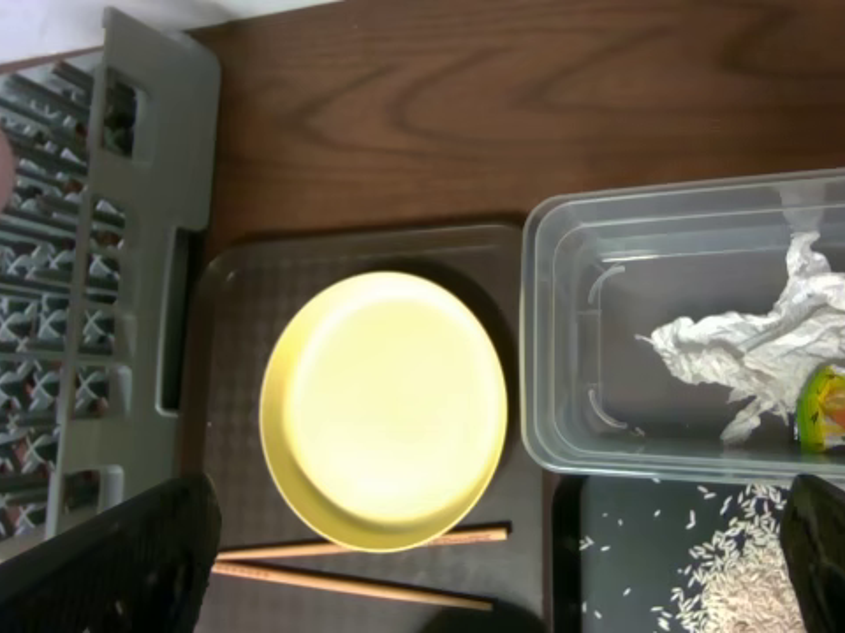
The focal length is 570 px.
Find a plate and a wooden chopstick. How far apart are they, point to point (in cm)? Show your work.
Plate: at (382, 398), depth ≈ 40.4 cm
Wooden chopstick: at (300, 579), depth ≈ 40.5 cm
Gap in the image plane ≈ 14.3 cm
Depth gap = 40.5 − 40.4 = 0.1 cm
Straight-line distance = √(gap in the image plane² + depth gap²) = √(14.3² + 0.1²) = 14.3 cm
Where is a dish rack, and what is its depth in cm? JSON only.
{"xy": [101, 155], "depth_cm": 39.8}
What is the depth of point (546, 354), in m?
0.281
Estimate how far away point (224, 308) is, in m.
0.460
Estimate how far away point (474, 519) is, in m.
0.372
